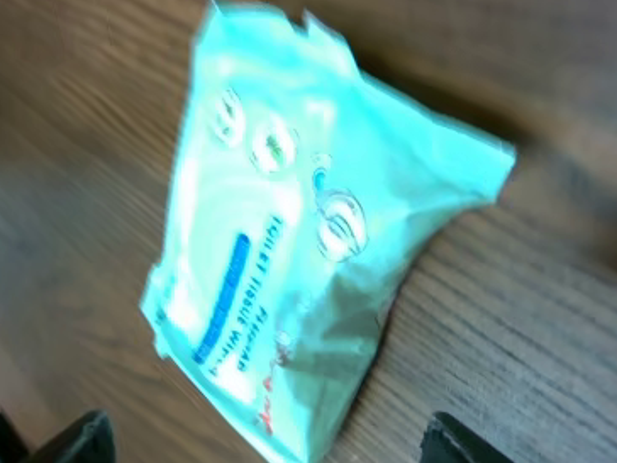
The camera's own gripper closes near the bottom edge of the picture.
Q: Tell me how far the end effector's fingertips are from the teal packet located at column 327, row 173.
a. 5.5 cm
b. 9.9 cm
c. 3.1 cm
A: a.
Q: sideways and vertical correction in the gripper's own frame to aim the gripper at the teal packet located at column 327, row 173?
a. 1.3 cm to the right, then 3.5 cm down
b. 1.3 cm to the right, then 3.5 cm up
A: b.
